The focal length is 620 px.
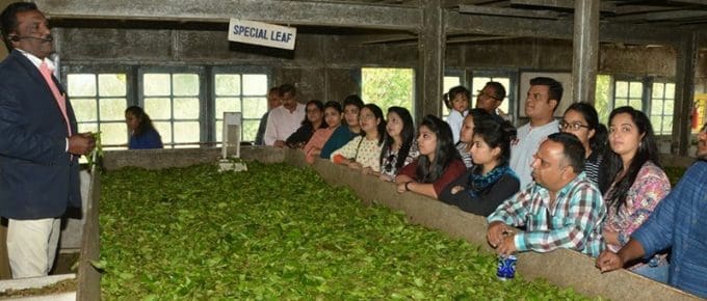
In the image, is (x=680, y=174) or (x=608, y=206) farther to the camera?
(x=680, y=174)

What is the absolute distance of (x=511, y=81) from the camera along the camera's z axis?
15.7 metres

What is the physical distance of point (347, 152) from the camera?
807cm

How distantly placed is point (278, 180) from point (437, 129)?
3268 millimetres

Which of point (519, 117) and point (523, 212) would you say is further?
point (519, 117)

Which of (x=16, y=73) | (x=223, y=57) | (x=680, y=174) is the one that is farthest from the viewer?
(x=223, y=57)

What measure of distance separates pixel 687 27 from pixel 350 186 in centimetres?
755

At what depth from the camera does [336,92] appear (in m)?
13.8

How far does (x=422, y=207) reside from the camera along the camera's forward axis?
18.7 feet

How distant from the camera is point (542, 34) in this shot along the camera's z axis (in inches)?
368

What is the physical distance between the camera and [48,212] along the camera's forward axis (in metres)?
4.66

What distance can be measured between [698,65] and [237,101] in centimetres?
1326

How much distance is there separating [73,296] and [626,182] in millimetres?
3675

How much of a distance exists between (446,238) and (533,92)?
1623mm

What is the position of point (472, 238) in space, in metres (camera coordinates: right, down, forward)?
(0.94, 0.69, 4.87)

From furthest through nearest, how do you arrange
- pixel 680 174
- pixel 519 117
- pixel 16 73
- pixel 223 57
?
pixel 519 117, pixel 223 57, pixel 680 174, pixel 16 73

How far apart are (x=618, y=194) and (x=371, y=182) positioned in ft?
10.3

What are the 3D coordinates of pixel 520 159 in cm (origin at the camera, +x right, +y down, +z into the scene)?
(158, 8, 587)

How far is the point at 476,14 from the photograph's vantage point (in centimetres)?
884

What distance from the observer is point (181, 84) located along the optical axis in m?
12.7

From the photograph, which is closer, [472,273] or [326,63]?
[472,273]

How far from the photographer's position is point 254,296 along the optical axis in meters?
3.74

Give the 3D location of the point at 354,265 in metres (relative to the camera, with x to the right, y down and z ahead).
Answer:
(0.00, 0.82, 4.40)
